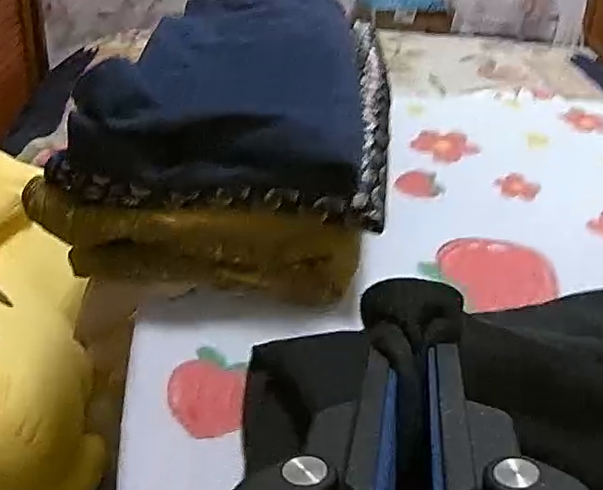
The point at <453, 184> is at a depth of 0.377 m.
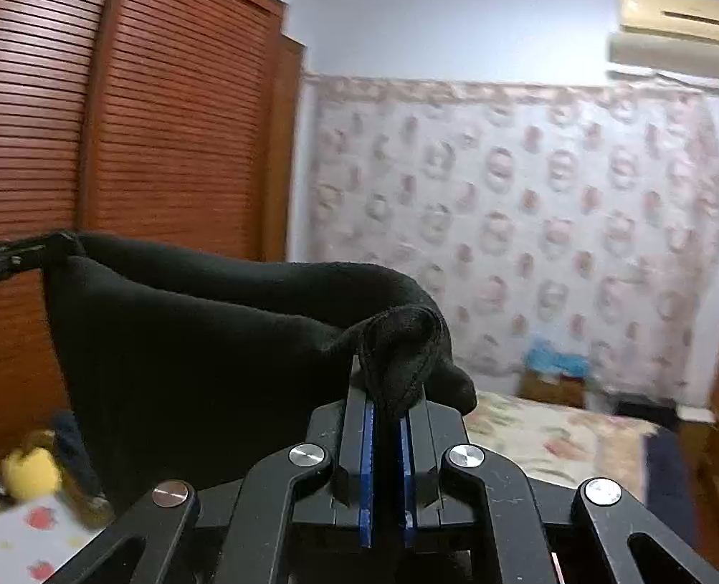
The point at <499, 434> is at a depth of 1.341 m.
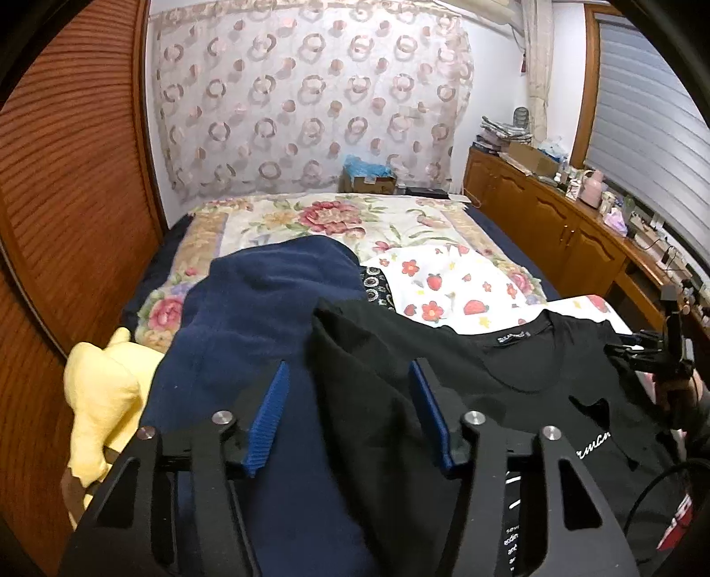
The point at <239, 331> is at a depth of 0.163 m.
